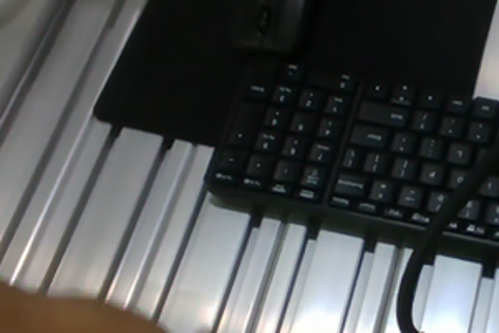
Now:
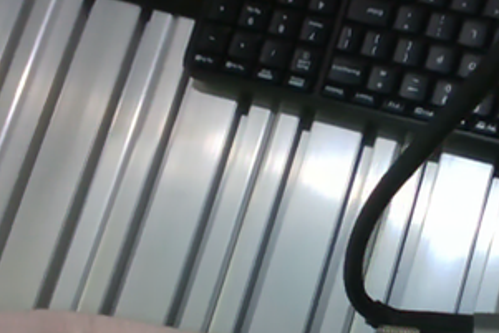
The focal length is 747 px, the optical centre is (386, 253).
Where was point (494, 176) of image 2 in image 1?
[483, 275]
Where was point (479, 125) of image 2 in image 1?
[470, 227]
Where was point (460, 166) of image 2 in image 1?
[452, 266]
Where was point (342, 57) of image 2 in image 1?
[346, 173]
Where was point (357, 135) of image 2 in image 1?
[359, 241]
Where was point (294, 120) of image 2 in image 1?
[301, 229]
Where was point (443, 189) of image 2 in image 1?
[438, 288]
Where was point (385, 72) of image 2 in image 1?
[385, 185]
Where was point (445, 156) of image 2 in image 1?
[439, 258]
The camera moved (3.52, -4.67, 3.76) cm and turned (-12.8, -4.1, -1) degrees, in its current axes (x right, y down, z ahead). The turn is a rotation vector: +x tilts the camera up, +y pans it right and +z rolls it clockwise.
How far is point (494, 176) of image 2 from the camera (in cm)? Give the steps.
In image 1: (483, 275)
Lens distortion: small
Corrected for the turn = (483, 275) rotated by (12.8, 4.1, 1) degrees = (542, 108)
Parallax in y = 108 - 176 = -68 px
Pixels from centre = 108 - 253 = -145 px
Depth = (focal length * move down - pixels from centre * move ahead) / parallax = (747 * (-4.67) - (-145) * 3.76) / (-68) = (-3488.49 - (-545.2)) / (-68) = -2943.29 / (-68) = 43.3 cm
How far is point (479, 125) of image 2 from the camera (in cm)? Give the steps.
In image 1: (470, 227)
Lens distortion: small
Corrected for the turn = (470, 227) rotated by (12.8, 4.1, 1) degrees = (531, 56)
Parallax in y = 56 - 125 = -69 px
Pixels from centre = 56 - 253 = -197 px
Depth = (focal length * move down - pixels from centre * move ahead) / parallax = (747 * (-4.67) - (-197) * 3.76) / (-69) = (-3488.49 - (-740.72)) / (-69) = -2747.77 / (-69) = 39.8 cm
